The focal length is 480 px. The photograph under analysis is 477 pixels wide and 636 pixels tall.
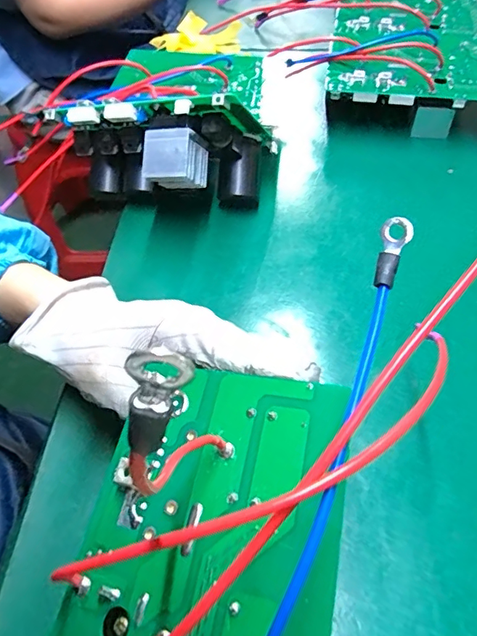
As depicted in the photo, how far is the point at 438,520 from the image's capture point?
27.9 cm

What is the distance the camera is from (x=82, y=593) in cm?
22.0

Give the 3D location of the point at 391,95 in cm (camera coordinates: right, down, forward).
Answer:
(14.1, -20.5, 41.0)

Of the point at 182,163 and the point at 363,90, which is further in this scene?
the point at 363,90

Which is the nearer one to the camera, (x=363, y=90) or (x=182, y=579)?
(x=182, y=579)

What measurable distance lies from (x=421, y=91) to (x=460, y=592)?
37.3 centimetres

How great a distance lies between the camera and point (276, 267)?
37.5 cm

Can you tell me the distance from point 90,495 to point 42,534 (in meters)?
0.028

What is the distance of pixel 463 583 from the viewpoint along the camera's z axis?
0.859 ft

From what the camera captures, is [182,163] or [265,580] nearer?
[265,580]

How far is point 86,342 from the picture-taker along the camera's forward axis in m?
0.272

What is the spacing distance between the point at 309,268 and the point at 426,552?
0.638 feet

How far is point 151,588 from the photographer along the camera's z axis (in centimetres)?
21.2

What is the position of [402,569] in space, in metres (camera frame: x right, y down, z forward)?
(0.084, 0.124, 0.266)

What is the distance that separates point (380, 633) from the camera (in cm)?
25.3

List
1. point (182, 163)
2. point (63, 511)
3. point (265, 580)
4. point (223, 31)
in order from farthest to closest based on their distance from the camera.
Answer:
1. point (223, 31)
2. point (182, 163)
3. point (63, 511)
4. point (265, 580)

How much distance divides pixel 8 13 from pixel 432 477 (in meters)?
0.833

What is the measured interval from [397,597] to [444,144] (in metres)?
0.382

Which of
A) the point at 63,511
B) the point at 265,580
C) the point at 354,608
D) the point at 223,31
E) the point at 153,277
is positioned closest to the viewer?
the point at 265,580

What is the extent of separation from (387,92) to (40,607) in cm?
43.9

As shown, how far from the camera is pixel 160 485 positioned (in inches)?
9.06

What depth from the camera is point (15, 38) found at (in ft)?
2.353

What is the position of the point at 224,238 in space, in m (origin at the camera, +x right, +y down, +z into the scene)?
(-0.011, -0.069, 0.396)
